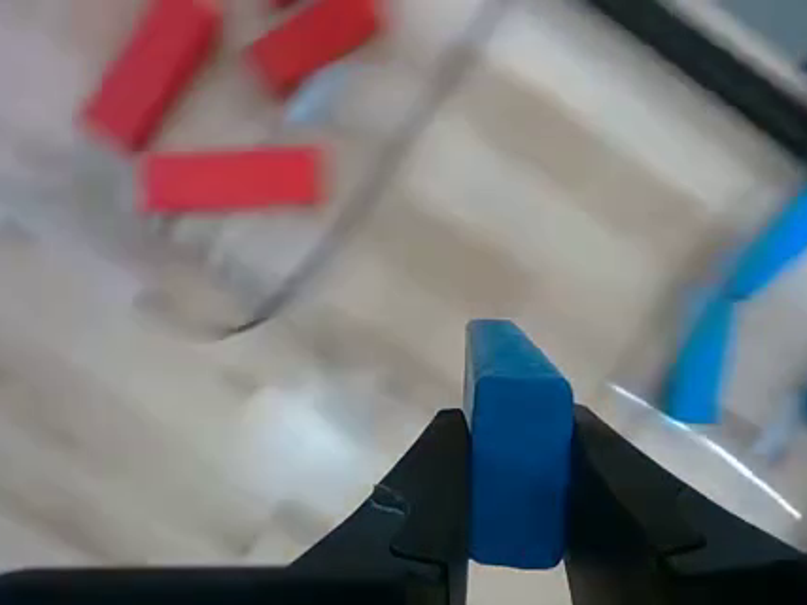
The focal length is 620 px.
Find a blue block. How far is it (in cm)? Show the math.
Pixel: (516, 388)
Edge pixels: (471, 444), (569, 444)
Span in the image = 569 - 471 = 98 px
Physical span ≈ 1.5 cm
Depth = focal length × physical span / span in the image = 620 × 1.5 / 98 = 9.5 cm
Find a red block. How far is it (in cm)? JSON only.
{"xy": [172, 40], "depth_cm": 30.8}
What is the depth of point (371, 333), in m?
0.338
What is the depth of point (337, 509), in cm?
34.0
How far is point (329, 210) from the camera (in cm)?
33.4
